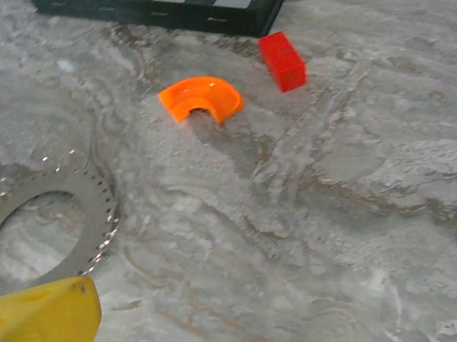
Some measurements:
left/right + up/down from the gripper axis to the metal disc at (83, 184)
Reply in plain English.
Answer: The gripper should go 18.4 cm left and 10.3 cm down.
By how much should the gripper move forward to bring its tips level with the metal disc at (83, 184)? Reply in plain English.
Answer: 23.4 cm along the approach axis.
